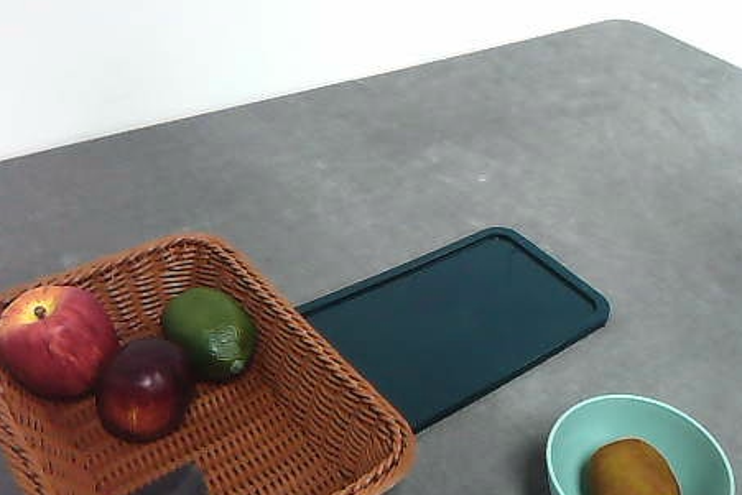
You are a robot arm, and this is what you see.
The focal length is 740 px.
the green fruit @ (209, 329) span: 0.076 m
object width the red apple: 0.074 m
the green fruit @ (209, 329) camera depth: 0.523 m
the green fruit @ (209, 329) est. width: 0.050 m
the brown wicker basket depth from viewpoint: 0.515 m
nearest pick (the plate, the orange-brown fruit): The orange-brown fruit
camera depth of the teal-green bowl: 0.507 m
